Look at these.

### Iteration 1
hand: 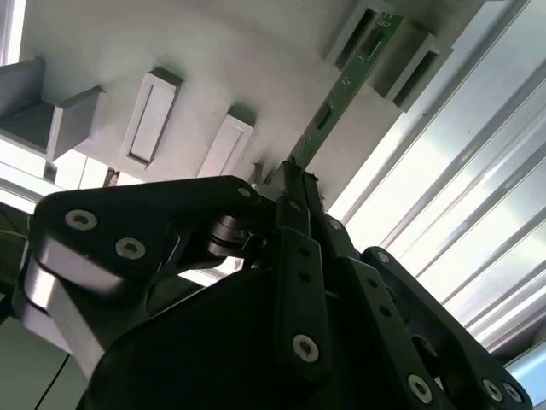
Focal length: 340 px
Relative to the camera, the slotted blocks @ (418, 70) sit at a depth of 0.168m.
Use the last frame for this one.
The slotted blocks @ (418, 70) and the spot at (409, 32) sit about 0.023m from each other.

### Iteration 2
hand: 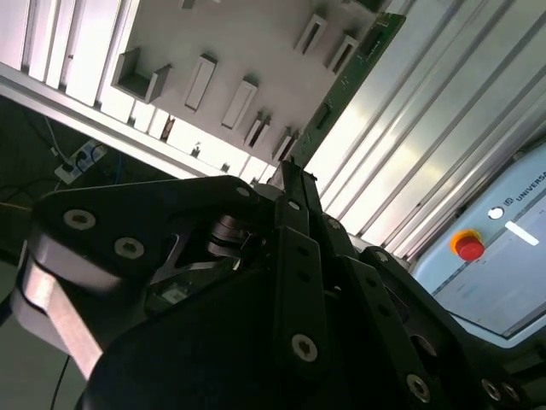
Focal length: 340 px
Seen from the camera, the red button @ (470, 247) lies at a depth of 0.394m.

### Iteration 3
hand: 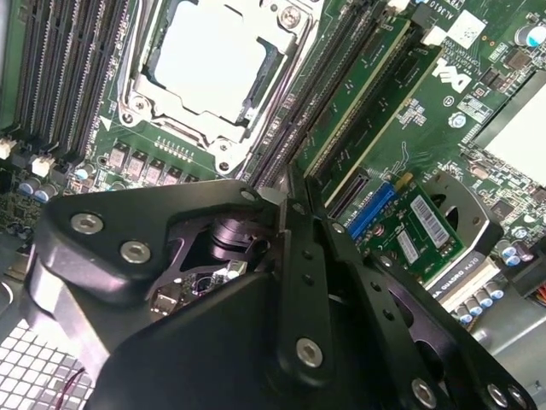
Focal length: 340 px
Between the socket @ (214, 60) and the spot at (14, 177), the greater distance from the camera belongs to the spot at (14, 177).
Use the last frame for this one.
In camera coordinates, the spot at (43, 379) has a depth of 0.318m.

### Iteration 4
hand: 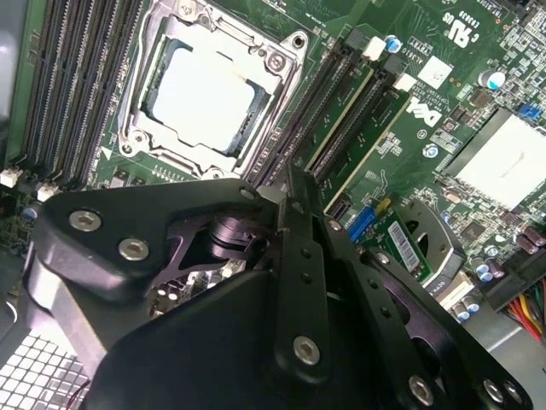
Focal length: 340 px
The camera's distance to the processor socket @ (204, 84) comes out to 0.166m.
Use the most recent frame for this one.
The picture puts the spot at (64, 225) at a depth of 0.069m.
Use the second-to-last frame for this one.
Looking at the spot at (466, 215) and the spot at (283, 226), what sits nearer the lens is the spot at (283, 226).

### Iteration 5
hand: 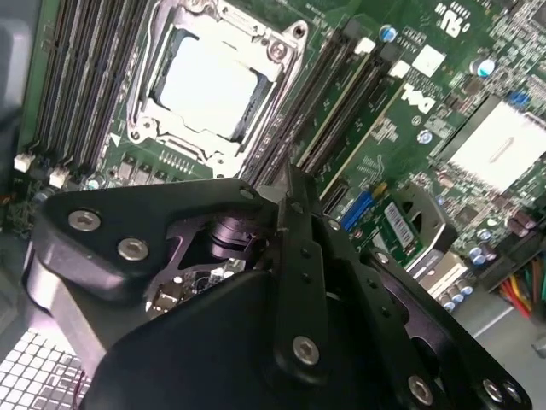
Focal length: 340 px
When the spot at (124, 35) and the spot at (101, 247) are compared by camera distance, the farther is the spot at (124, 35).
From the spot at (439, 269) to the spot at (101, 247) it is 0.230m.
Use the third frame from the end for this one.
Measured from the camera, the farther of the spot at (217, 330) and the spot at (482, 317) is the spot at (482, 317).
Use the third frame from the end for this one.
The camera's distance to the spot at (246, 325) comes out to 0.072m.
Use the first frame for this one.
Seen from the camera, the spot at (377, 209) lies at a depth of 0.241m.
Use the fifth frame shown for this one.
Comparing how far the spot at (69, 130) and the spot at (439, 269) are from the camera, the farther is the spot at (439, 269).
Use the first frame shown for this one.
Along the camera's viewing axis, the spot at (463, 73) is 0.192m out.
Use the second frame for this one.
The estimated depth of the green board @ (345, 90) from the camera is 0.162m.
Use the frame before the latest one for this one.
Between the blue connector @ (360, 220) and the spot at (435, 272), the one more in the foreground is the spot at (435, 272).
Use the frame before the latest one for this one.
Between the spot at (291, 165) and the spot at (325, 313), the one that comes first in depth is the spot at (325, 313).
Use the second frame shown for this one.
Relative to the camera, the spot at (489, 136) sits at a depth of 0.379m.
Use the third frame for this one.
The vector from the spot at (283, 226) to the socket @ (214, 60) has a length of 0.089m.
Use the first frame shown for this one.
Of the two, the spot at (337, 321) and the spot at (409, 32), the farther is the spot at (409, 32).
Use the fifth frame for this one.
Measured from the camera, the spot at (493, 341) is 0.229m away.
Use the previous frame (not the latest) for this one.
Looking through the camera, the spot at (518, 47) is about 0.161m away.
